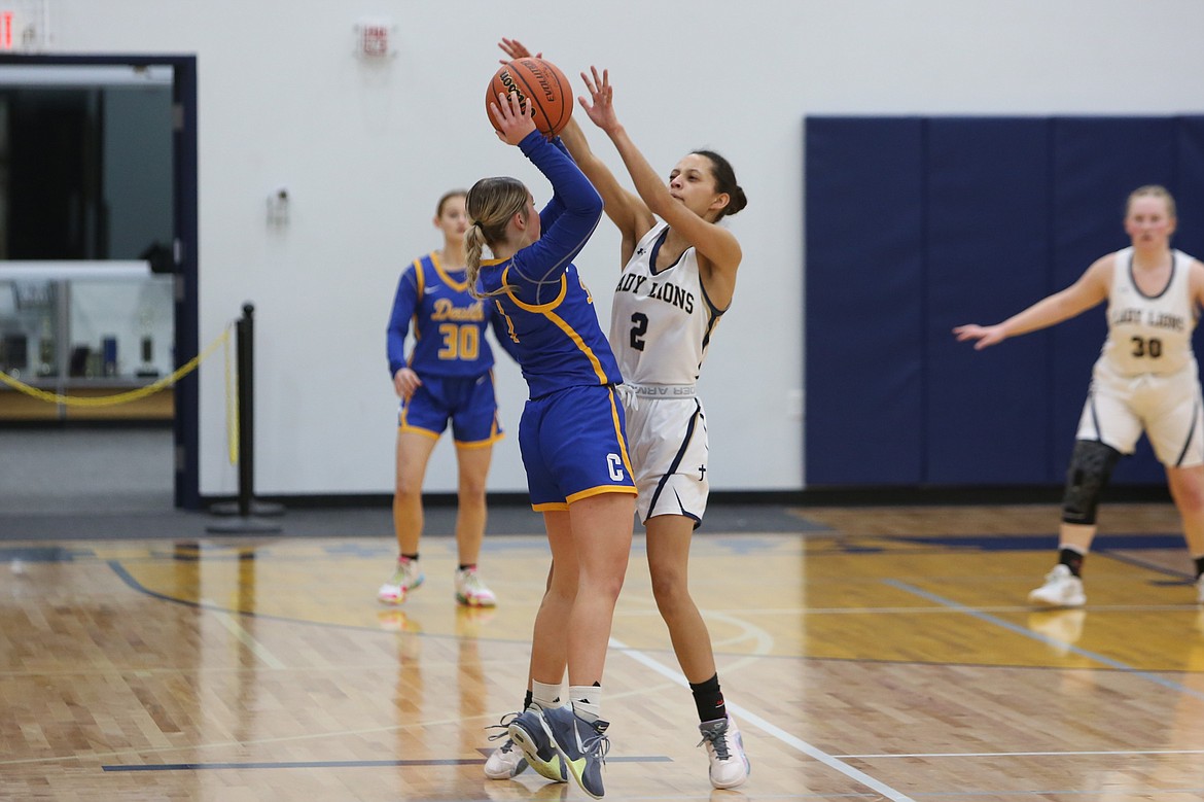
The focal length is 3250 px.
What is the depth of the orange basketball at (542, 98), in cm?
818.0
